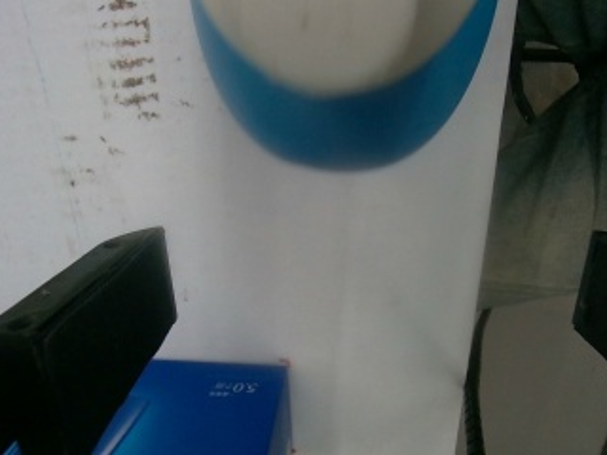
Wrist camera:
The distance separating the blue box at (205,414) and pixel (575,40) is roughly forty-five centimetres.
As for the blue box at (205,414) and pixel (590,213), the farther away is pixel (590,213).
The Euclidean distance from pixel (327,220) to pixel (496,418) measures one hundred fifteen centimetres.
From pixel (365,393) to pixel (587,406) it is one hundred fourteen centimetres.
